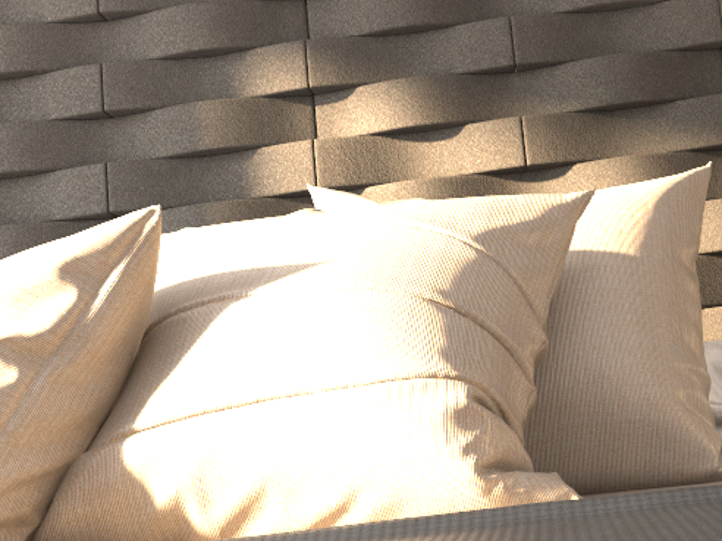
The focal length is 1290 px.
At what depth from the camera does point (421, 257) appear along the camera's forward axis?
1.48 m

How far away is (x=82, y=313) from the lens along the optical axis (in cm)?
142

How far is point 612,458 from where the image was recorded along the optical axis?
1605 millimetres

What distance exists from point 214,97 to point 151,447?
129 centimetres

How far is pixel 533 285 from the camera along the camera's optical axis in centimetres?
154

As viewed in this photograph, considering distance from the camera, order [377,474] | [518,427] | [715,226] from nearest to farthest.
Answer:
[377,474]
[518,427]
[715,226]

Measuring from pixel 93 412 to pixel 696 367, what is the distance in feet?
2.52

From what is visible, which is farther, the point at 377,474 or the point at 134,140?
the point at 134,140

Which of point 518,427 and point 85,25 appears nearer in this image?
point 518,427

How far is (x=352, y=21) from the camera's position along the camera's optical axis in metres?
2.51

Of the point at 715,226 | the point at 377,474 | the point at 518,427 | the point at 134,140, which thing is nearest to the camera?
the point at 377,474

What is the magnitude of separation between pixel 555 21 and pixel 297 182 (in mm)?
585

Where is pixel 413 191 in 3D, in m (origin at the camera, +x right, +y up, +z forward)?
(0.10, 0.15, 2.43)

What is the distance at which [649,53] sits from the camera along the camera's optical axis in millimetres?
2400

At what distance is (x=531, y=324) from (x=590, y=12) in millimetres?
1126

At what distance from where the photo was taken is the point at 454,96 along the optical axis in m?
2.45

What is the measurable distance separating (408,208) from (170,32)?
3.71ft

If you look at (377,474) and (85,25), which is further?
(85,25)

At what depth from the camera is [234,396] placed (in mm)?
1369

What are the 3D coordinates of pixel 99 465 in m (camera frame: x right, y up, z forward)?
(-0.27, -0.20, 1.40)

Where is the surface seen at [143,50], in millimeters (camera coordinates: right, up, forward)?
(-425, 434, 2575)

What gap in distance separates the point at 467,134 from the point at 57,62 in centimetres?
82

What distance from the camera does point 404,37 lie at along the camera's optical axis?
8.23 ft
